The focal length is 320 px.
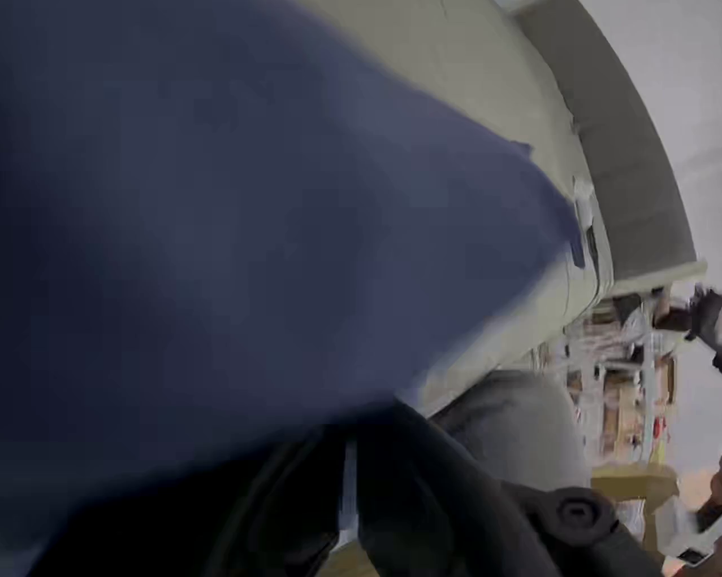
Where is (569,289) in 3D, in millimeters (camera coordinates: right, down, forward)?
(352, 13, 472)

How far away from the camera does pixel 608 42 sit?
0.645 metres

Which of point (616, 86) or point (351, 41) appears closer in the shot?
point (351, 41)

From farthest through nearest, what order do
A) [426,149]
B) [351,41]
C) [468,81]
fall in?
[468,81] → [426,149] → [351,41]

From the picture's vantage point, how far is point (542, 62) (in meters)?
0.786

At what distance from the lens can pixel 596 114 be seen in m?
0.735

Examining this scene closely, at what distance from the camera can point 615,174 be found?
2.384 feet

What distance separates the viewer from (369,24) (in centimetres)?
18.5

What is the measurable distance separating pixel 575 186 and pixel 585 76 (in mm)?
507

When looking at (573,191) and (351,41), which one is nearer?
(351,41)

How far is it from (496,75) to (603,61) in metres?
0.788

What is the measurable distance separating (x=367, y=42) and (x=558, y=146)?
2.086ft

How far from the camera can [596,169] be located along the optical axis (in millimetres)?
765

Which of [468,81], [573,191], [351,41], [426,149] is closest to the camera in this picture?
[351,41]

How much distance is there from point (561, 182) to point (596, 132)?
1.514 ft

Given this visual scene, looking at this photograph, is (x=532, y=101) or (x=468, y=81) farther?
(x=532, y=101)

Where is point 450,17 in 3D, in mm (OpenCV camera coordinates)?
(126, -366, 320)

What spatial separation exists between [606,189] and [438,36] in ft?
2.679

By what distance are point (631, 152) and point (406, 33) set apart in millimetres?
921

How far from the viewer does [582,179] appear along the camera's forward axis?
0.673m

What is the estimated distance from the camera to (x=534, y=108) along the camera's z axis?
529 millimetres

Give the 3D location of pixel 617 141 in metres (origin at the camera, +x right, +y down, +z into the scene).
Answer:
(0.796, -0.420, 0.706)

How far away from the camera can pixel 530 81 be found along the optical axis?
1.908 feet
